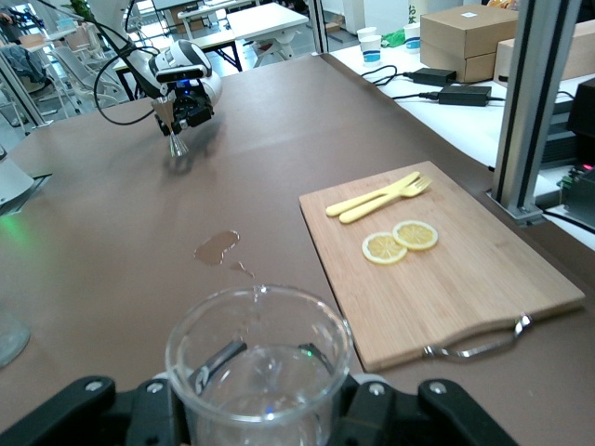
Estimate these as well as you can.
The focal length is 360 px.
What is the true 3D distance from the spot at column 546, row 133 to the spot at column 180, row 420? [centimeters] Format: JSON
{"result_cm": 50.3}
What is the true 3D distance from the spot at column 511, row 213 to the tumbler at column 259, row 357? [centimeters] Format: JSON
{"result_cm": 47.7}
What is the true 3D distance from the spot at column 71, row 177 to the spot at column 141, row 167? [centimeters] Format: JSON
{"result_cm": 20.6}
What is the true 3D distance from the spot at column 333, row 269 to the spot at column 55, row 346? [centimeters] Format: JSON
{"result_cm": 37.8}
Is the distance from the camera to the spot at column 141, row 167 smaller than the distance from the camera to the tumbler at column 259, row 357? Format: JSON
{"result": false}
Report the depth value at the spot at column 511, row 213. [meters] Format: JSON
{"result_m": 0.491}
